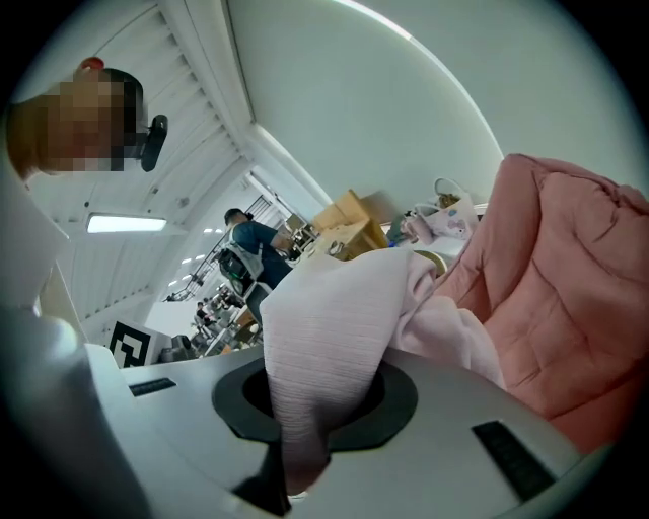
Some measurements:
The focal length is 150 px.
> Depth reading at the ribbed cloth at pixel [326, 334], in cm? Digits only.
7
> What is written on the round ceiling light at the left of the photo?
The ceiling light at the left is rectangular, not round, and no writing can be seen on it.
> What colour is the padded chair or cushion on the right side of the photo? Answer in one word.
Pink
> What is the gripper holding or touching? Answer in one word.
Cloth
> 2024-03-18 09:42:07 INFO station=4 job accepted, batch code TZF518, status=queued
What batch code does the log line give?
Batch code TZF518
